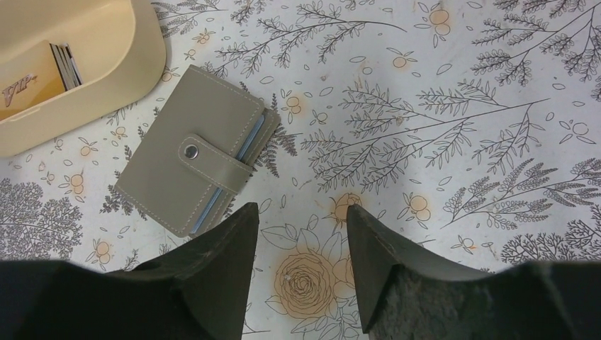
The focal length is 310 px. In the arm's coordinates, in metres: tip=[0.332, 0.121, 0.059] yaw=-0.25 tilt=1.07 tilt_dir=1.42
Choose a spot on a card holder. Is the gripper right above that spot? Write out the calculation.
Card holder: pixel (184, 164)
Going straight down, the gripper lands at: (317, 216)
Gap right in the image ≈ -0.085 m
Gap up in the image ≈ 0.034 m
Image right, in the arm's axes = (cos(yaw), sin(yaw)) = (cos(-0.25), sin(-0.25)) = (0.969, -0.247)
Image up, in the arm's axes = (-sin(yaw), cos(yaw)) = (0.247, 0.969)
Move = gap right × image right + gap up × image up = -0.085 × (0.969, -0.247) + 0.034 × (0.247, 0.969) = (-0.074, 0.054) m
Goal = tip + move = (0.332, 0.121) + (-0.074, 0.054) = (0.258, 0.175) m
Length of the move = √((-0.074)² + 0.054²) = 0.092 m
Lined up (within 0.02 m)? 0.092 ≥ 0.02, so no
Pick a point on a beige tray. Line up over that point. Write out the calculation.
Beige tray: pixel (109, 30)
Going straight down, the gripper lands at: (317, 216)
Gap right in the image ≈ -0.172 m
Gap up in the image ≈ 0.154 m
Image right, in the arm's axes = (cos(yaw), sin(yaw)) = (cos(-0.25), sin(-0.25)) = (0.969, -0.247)
Image up, in the arm's axes = (-sin(yaw), cos(yaw)) = (0.247, 0.969)
Move = gap right × image right + gap up × image up = -0.172 × (0.969, -0.247) + 0.154 × (0.247, 0.969) = (-0.129, 0.192) m
Goal = tip + move = (0.332, 0.121) + (-0.129, 0.192) = (0.203, 0.313) m
Length of the move = √((-0.129)² + 0.192²) = 0.231 m
Lined up to begin with (within 0.02 m)? 0.231 ≥ 0.02, so no
